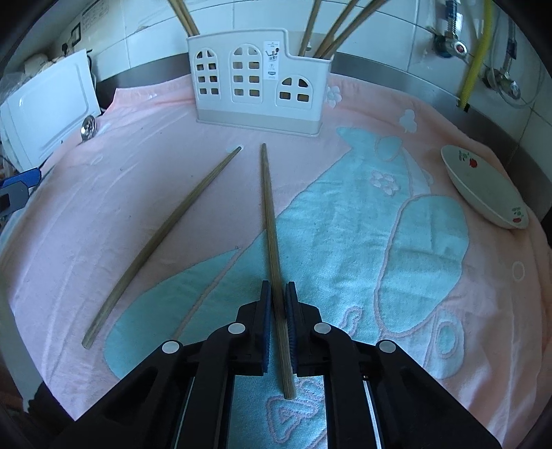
Q1. Tell me if the white utensil holder located at [259, 79] is farther away than pixel [223, 124]. (Y/N)
A1. N

Q2. Estimate the true distance between pixel [378, 251] and the white utensil holder located at [259, 79]. Give it in centimeters.
A2. 23.0 cm

Q3. Is the gap between the camera and pixel [152, 162] smaller than 30 cm? (Y/N)
A3. Y

Q4. what depth is pixel [171, 257] at
Give it in centimeters.
A4. 14.0 cm

Q5. At what distance from the camera does pixel [253, 264] appear, in centimeters?
A5. 13.9 cm

Q6. Give me the range from the camera to pixel [120, 117]. Give it in centimeters.
A6. 33.0 cm

